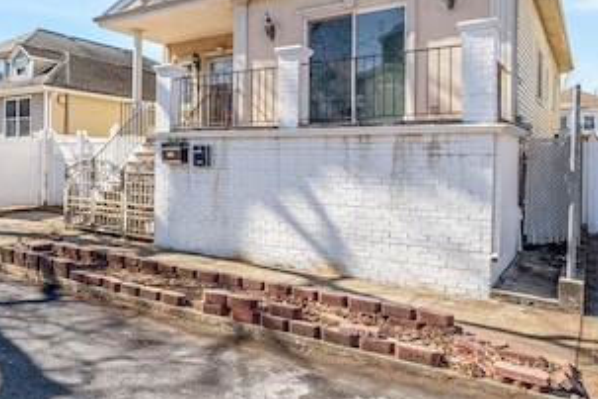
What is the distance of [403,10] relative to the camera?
8903mm

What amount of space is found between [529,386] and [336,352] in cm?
137

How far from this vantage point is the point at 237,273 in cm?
740

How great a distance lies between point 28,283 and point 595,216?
11.0 metres

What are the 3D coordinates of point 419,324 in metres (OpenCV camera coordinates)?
(1.02, 1.10, 5.38)

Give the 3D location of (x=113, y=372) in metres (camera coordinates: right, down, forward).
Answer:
(-1.43, 1.31, 4.17)

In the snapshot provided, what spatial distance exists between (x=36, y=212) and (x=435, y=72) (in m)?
9.94

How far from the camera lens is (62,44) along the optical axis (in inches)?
855

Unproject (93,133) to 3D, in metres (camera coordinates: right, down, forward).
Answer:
(-8.10, -2.59, 20.69)

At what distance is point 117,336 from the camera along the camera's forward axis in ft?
16.3

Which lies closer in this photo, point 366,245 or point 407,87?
point 366,245

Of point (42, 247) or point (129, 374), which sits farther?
point (42, 247)

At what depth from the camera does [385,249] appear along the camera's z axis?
7260 millimetres

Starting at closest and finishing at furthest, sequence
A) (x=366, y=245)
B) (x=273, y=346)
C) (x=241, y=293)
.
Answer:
(x=273, y=346) → (x=241, y=293) → (x=366, y=245)

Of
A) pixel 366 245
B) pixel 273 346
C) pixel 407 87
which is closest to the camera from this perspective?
pixel 273 346

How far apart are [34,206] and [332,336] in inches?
469

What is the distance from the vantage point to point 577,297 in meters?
6.47

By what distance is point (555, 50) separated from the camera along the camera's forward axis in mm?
15617

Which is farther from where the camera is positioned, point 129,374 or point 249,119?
point 249,119

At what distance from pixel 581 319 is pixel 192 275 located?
4.09 m

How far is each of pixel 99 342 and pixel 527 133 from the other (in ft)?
24.2

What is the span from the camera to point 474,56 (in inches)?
264

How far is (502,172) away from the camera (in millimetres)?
7244
